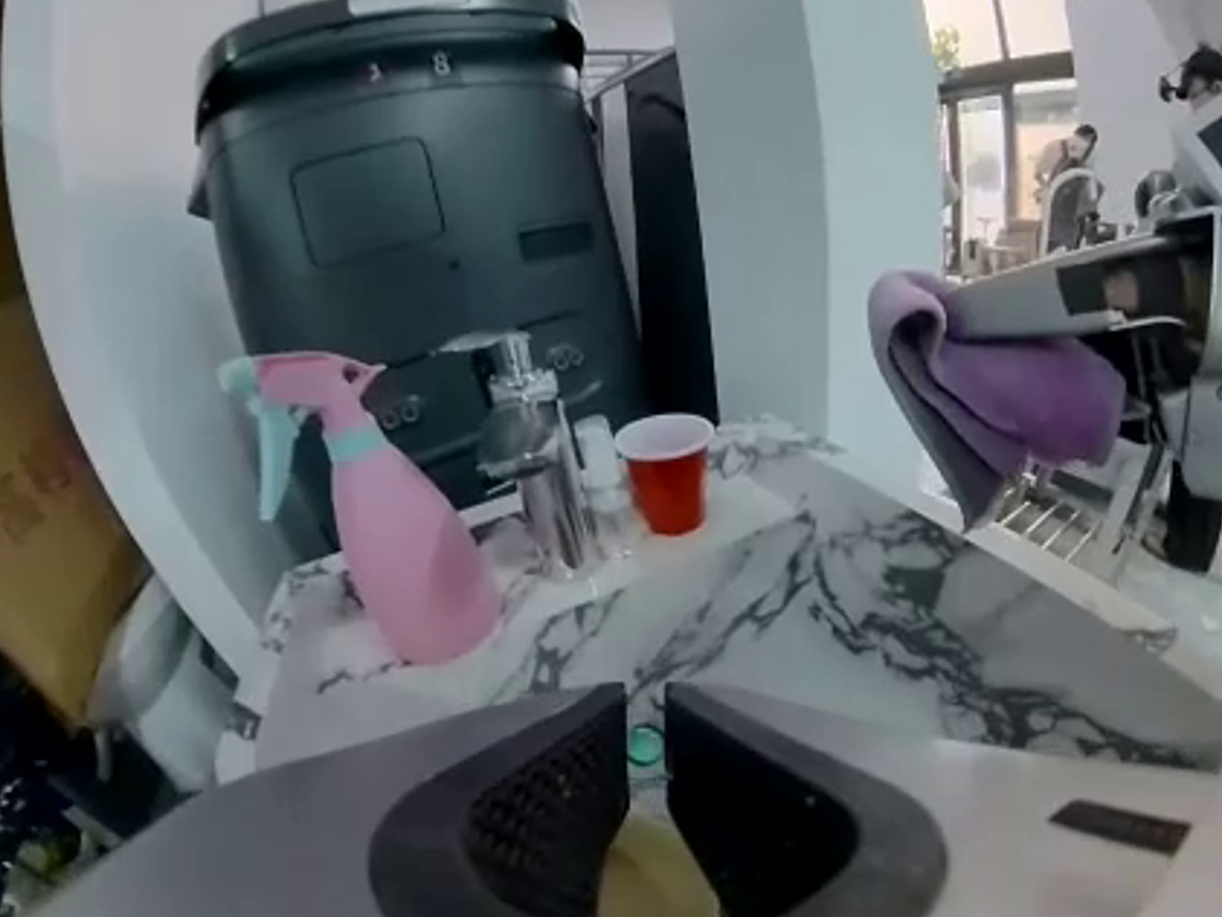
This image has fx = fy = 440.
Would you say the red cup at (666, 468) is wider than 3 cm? yes
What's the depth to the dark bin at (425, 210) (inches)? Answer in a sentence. Relative to the camera, the dark bin at (425, 210) sits at a depth of 16.8 in.
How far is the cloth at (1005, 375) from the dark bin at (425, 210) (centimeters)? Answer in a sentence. Between the cloth at (1005, 375) and the dark bin at (425, 210), the distance is 55.7 cm.
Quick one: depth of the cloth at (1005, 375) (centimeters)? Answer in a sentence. The range from the camera to the cloth at (1005, 375) is 15.3 cm.
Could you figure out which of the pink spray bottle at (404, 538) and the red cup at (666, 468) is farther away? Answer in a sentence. Seen from the camera, of the pink spray bottle at (404, 538) and the red cup at (666, 468) the further one is the red cup.
